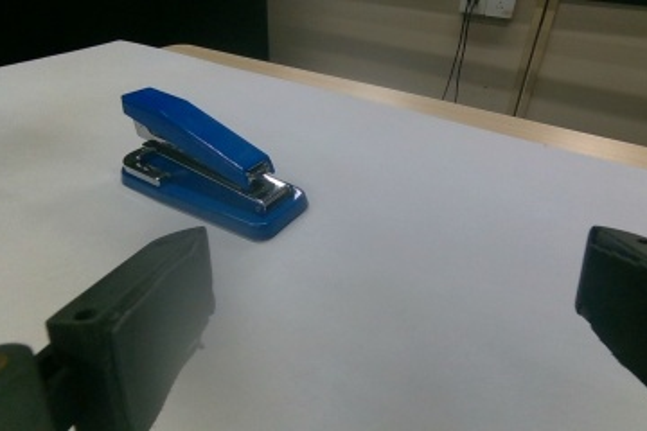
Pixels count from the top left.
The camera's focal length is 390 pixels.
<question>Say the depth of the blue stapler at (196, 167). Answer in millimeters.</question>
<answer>248 millimeters</answer>
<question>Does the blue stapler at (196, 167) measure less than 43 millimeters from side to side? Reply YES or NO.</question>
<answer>NO</answer>
